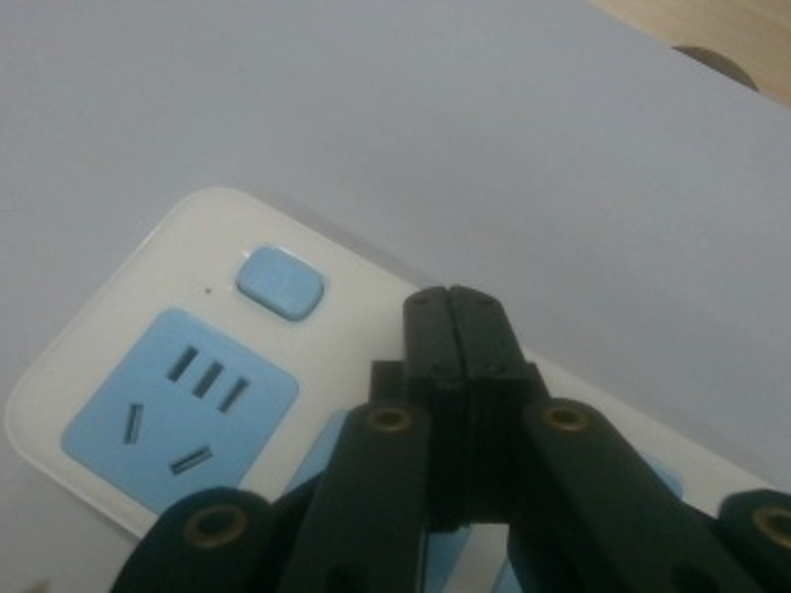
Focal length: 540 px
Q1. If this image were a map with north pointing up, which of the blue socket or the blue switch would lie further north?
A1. the blue switch

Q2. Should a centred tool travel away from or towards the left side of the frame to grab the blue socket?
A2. towards

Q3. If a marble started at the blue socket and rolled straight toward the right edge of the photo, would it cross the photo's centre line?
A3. yes

